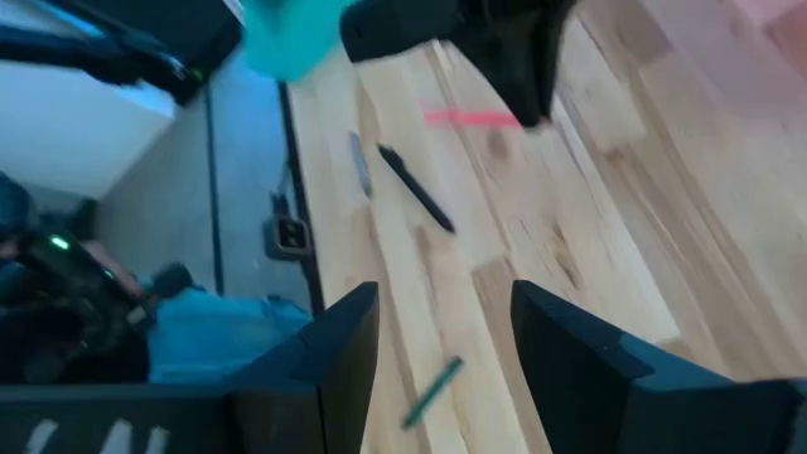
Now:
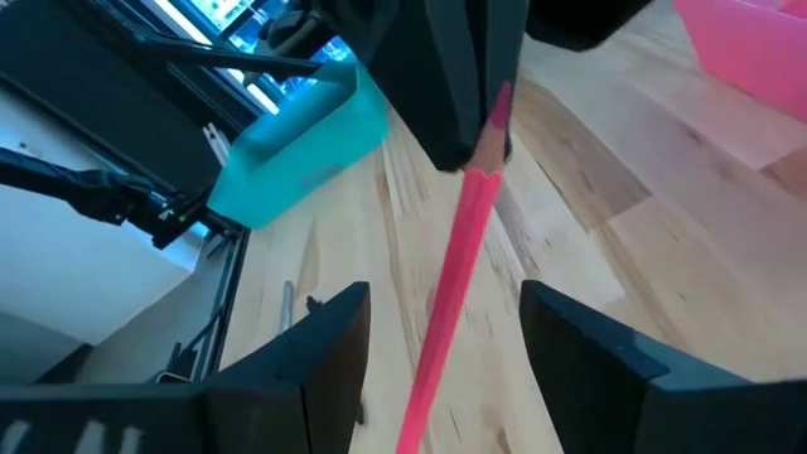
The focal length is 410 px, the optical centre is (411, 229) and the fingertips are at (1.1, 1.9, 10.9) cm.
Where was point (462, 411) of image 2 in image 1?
[528, 219]
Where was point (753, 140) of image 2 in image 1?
out of view
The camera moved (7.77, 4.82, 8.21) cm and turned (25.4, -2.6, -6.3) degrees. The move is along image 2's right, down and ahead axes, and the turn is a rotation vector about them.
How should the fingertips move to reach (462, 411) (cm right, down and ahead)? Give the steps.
Same point in image 1: (528, 219)
Lens distortion: small
Corrected for the turn = (528, 219) rotated by (-25.4, 2.6, 6.3) degrees = (551, 429)
Disparity in x = 551 − 462 = 89 px
Pixels from centre = 551 − 411 = 140 px
Depth = (focal length × move right − pixels from centre × move ahead) ÷ disparity = (410 × 7.77 − 140 × 8.21) ÷ 89 = (3185.7 − 1149.4) ÷ 89 = 2036.3 ÷ 89 = 22.9 cm
Right of the camera = (x − centre x) × depth ÷ focal length = (462 − 411) × 22.9 ÷ 410 = 2.8 cm
Down from the camera = (y − centre y) × depth ÷ focal length = (411 − 229) × 22.9 ÷ 410 = 10.2 cm
Offset = (right, down, depth) − fingertips = (2.8, 10.2, 22.9) − (1.1, 1.9, 10.9) = (1.7, 8.3, 12.0) cm
Is that point where the fingertips would close? no
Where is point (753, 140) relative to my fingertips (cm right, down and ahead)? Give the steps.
Same point in image 1: out of view, so can't triangulate
Depth ≈ 22.3 cm
Right of the camera ≈ 18.9 cm
Down from the camera ≈ -4.9 cm
Offset = (right, down, depth) − fingertips = (18.9, -4.9, 22.3) − (1.1, 1.9, 10.9) = (17.8, -6.8, 11.4) cm
Is that point where the fingertips would close? no
